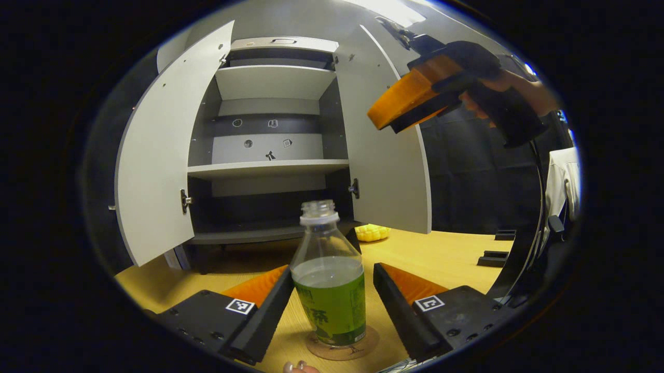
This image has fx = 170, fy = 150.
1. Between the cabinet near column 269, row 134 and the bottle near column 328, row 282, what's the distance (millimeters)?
About 716 mm, straight-line.
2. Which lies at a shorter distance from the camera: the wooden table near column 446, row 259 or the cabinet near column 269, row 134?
The wooden table.
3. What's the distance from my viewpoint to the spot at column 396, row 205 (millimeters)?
336 mm from the camera.
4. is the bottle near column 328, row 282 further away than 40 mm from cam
Yes.
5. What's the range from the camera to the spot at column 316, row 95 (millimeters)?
It's 713 mm away.
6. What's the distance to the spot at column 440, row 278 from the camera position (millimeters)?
The spot at column 440, row 278 sits about 282 mm away.
